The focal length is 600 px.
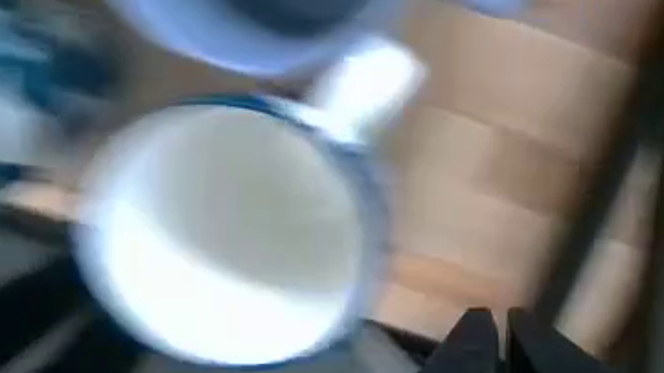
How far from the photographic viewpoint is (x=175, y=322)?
18.8cm

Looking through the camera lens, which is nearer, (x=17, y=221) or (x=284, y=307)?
(x=284, y=307)

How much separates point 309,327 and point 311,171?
0.155 ft

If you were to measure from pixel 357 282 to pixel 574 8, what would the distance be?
0.184 m

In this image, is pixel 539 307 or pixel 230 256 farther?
pixel 539 307

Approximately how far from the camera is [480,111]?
299 mm

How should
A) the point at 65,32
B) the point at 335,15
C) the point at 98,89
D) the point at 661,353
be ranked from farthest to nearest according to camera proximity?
the point at 98,89, the point at 65,32, the point at 335,15, the point at 661,353

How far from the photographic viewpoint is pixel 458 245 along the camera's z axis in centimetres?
32.2

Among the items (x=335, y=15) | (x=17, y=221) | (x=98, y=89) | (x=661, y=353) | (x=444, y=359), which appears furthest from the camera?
(x=17, y=221)

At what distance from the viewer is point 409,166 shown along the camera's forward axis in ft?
1.032

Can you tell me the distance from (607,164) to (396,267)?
127 mm

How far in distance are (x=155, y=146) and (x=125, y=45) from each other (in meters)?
0.159

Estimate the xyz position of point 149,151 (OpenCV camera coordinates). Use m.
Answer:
(-0.050, -0.009, 0.181)

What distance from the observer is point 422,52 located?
29.7cm

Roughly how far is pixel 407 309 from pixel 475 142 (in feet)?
0.344

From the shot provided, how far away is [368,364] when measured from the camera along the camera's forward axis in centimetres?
33.1

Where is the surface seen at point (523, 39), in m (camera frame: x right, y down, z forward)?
(0.094, -0.072, 0.285)

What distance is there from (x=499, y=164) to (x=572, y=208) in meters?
0.047

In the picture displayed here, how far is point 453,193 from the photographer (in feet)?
1.031

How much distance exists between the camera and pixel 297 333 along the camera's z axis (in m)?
0.183

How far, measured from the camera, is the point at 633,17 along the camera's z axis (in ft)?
0.890

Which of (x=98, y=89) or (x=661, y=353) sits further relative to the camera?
(x=98, y=89)

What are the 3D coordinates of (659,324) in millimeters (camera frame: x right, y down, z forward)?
(101, 42, 167)
